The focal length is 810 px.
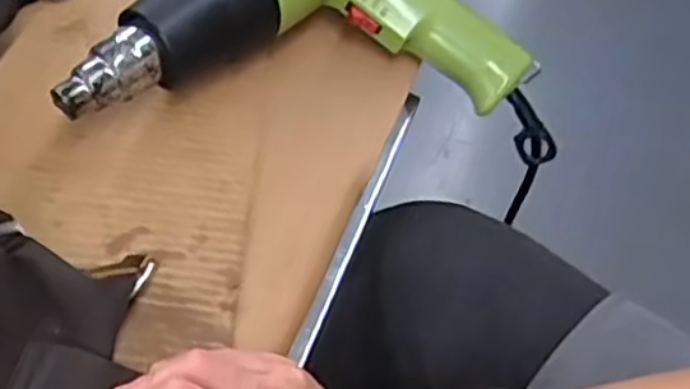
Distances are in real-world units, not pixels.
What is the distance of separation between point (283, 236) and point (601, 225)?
139.3 centimetres

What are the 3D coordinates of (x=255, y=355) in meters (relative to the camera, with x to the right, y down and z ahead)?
(-0.046, 0.082, 0.406)

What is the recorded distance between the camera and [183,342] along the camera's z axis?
1.364ft

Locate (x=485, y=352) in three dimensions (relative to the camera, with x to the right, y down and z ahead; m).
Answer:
(0.073, 0.085, 0.448)

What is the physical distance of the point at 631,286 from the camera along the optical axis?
173.4 cm

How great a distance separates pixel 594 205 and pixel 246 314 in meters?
1.418

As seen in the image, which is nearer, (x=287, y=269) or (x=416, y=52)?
(x=287, y=269)

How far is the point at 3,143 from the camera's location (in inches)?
17.82

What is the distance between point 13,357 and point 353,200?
22.1 cm

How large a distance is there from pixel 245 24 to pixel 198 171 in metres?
0.090

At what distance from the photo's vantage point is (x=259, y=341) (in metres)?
0.426

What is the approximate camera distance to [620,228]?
173.0cm

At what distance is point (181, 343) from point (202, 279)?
0.038m

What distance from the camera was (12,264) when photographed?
0.376m

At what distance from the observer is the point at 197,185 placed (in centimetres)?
46.4

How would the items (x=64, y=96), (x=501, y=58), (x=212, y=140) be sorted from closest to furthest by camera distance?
(x=64, y=96)
(x=212, y=140)
(x=501, y=58)

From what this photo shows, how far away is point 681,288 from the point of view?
5.660ft

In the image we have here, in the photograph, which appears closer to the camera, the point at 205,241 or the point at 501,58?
the point at 205,241

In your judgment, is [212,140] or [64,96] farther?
[212,140]

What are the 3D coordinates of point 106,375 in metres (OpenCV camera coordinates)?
(-0.118, 0.090, 0.385)

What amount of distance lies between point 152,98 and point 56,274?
0.140 metres

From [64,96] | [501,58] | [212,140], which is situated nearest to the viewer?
[64,96]

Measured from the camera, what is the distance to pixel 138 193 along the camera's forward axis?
1.490ft
